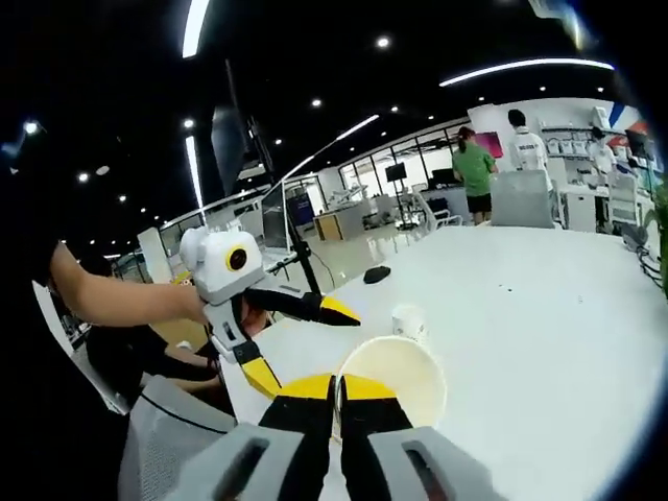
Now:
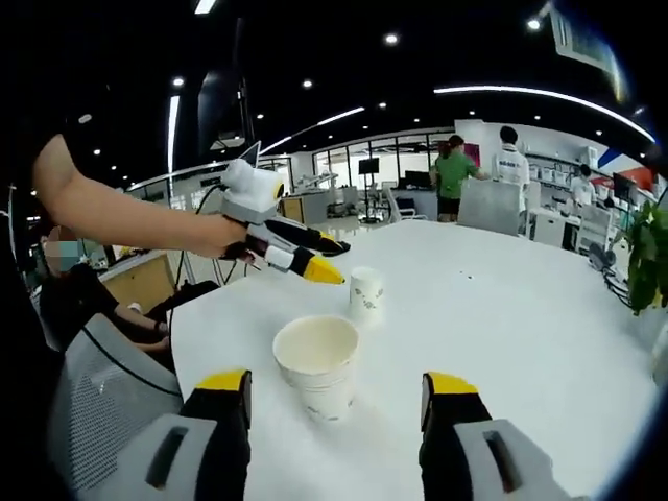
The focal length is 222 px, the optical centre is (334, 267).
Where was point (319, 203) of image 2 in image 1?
[354, 216]
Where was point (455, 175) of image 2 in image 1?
[477, 170]
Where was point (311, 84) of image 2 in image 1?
[320, 102]
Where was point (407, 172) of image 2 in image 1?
[434, 172]
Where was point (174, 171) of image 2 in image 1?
[205, 205]
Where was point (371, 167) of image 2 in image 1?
[397, 173]
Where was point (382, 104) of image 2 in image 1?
[394, 108]
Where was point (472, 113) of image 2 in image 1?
[481, 99]
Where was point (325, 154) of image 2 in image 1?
[350, 167]
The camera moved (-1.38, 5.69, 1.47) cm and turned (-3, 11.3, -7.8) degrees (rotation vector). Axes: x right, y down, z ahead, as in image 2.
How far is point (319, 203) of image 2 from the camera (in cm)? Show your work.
Match in image 1: (354, 216)
Lens distortion: small
Corrected for the turn = (354, 216) rotated by (3, -11.3, 7.8) degrees = (318, 204)
Parallax in x = 318 - 319 = -1 px, too small to triangulate
Estimated depth ≈ 514.5 cm
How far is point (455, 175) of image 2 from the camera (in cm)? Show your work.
Match in image 1: (477, 170)
Lens distortion: too large to triangulate
Estimated depth ≈ 192.4 cm
